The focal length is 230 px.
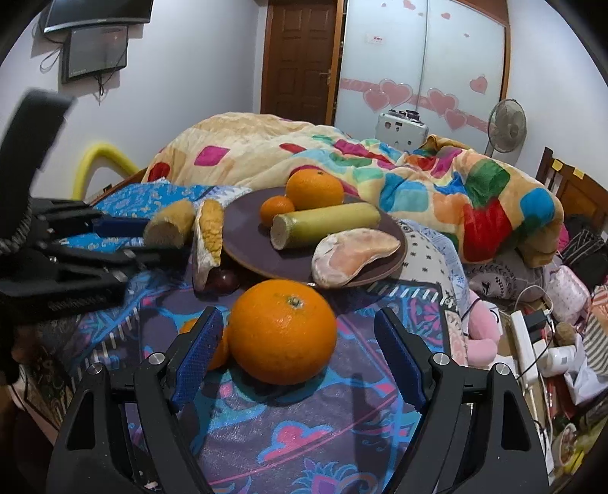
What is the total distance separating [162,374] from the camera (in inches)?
2.53

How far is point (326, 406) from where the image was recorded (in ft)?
0.372

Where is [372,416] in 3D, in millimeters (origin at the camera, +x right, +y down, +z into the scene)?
(44, 95, 107)

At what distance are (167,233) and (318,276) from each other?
0.386ft

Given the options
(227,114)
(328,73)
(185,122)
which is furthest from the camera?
(328,73)

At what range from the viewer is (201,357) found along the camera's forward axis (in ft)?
0.277

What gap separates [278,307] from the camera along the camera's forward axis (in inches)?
4.56

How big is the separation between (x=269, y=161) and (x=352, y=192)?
22.6cm

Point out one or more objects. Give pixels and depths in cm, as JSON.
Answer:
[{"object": "loose large orange", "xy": [283, 331], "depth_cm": 10.7}, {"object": "dark round fruit", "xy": [222, 281], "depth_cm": 17.4}, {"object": "dark plate", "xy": [247, 228], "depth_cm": 23.8}, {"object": "patterned blue cloth", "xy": [266, 437], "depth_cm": 9.5}]

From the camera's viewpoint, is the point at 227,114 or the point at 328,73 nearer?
the point at 227,114

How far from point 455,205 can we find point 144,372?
586mm

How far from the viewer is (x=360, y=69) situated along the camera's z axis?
146.2cm

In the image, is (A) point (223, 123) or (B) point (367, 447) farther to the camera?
(A) point (223, 123)

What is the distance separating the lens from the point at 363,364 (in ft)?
0.446

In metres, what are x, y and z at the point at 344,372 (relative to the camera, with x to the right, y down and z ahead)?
(0.030, 0.076, 0.131)

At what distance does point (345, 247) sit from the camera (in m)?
0.188

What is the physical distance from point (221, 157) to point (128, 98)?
43.05 inches

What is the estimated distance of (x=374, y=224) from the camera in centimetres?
23.5
